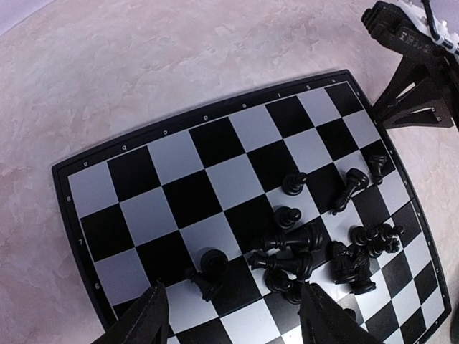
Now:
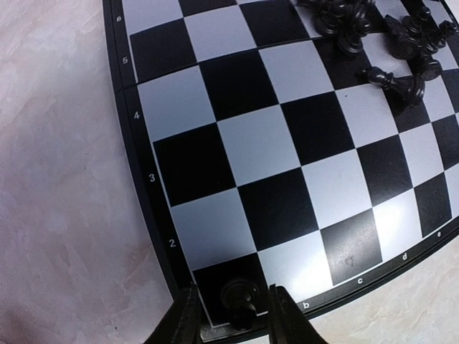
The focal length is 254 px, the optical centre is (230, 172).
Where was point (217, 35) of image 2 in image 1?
[183, 312]
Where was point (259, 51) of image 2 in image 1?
[219, 322]
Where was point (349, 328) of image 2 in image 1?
out of view
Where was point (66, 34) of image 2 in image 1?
[45, 274]
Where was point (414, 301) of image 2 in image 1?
out of view
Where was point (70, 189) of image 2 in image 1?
out of view
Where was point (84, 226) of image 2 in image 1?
out of view
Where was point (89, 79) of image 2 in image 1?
[83, 325]
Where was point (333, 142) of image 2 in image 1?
out of view
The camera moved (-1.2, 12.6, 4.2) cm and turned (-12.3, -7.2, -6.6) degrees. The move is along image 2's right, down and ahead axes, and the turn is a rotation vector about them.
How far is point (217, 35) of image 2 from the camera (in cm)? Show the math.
Same point in image 1: (183, 312)
Lens distortion: too large to triangulate
Depth ≈ 12.0 cm
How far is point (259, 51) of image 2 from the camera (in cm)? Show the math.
Same point in image 1: (219, 322)
Lens distortion: too large to triangulate
Depth ≈ 12.0 cm
